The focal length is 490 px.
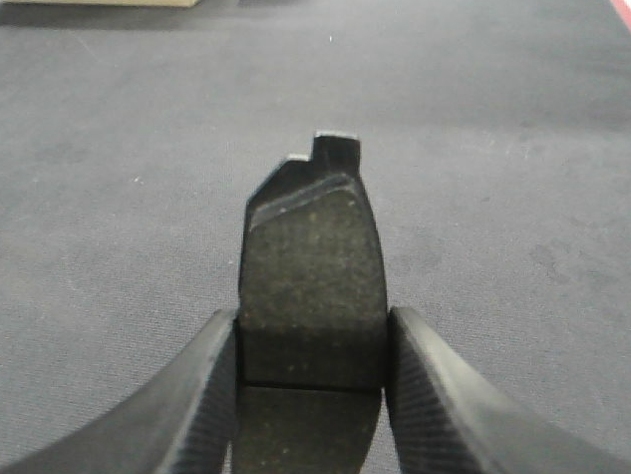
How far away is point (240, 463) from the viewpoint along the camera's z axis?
122mm

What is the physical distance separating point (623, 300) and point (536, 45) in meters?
0.485

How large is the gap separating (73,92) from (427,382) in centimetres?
76.9

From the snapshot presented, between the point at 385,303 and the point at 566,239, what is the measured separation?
38.5cm

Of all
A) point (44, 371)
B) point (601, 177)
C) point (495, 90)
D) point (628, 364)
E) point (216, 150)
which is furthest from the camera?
point (495, 90)

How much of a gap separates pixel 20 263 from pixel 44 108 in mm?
318

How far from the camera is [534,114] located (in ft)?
1.947

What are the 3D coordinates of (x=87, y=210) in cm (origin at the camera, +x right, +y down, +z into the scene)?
(-23.9, -2.8, 51.7)

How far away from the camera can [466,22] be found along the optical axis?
810mm

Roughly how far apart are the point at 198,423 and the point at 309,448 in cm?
5.1

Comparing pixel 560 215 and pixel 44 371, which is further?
pixel 560 215

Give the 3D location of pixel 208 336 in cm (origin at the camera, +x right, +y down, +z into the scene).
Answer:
(-2.2, 2.0, 10.2)

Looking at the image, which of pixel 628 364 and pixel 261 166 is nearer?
pixel 628 364

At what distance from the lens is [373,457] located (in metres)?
0.317

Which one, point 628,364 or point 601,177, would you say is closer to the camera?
point 628,364

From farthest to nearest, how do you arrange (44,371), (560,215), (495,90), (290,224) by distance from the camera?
(495,90) → (560,215) → (44,371) → (290,224)

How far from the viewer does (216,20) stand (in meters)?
0.892

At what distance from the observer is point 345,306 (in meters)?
0.114

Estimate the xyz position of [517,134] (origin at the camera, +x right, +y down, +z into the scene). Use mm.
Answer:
(232, -118, 566)

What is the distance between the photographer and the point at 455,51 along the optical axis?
735mm

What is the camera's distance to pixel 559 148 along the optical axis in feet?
1.774

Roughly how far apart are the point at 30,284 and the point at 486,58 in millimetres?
643

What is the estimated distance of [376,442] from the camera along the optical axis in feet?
1.061
